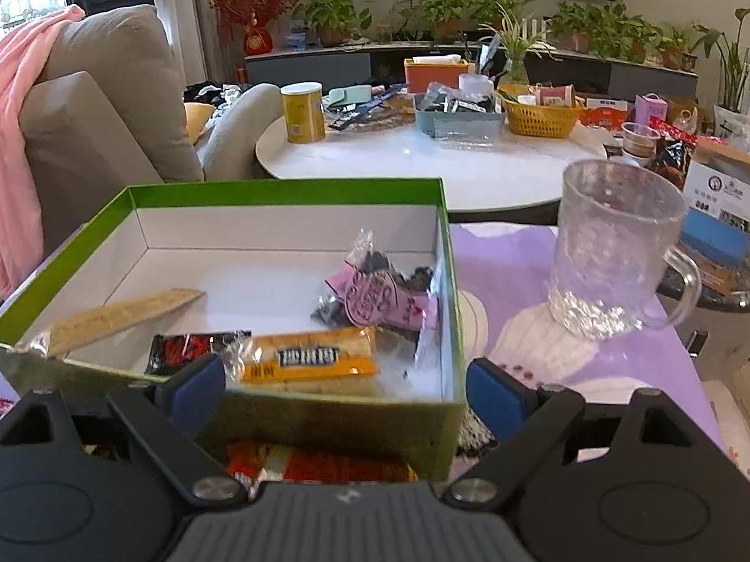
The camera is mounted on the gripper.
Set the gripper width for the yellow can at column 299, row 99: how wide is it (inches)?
Probably around 3.0 inches.
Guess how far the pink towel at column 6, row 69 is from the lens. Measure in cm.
The depth is 41.5 centimeters.
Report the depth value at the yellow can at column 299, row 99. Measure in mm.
Approximately 849 millimeters.
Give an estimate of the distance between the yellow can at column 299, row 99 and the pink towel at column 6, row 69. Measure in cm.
Roughly 56.6 centimeters.
